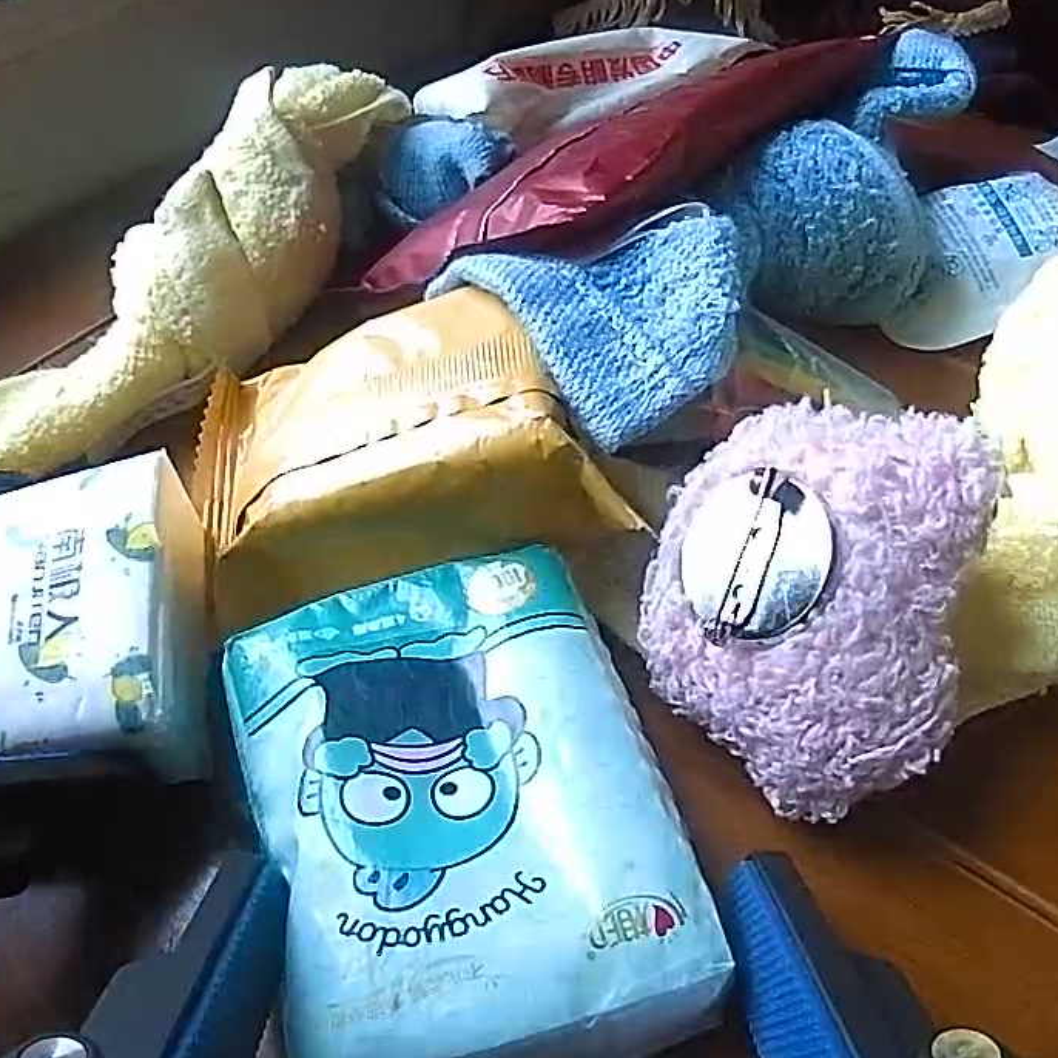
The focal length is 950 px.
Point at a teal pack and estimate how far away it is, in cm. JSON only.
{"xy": [505, 926], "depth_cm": 10.7}
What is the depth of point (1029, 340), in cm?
14.9
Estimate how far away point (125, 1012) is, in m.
0.083
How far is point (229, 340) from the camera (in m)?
0.197
